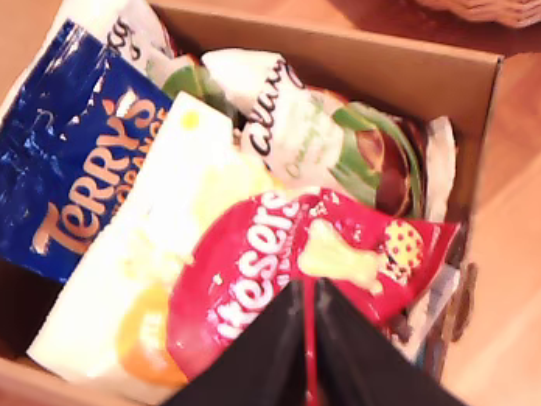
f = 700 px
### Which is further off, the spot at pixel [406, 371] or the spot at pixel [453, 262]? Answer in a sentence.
I think the spot at pixel [453, 262].

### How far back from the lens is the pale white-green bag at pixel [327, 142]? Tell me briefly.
316 mm, roughly.

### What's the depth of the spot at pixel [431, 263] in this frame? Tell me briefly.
Maybe 296 mm.

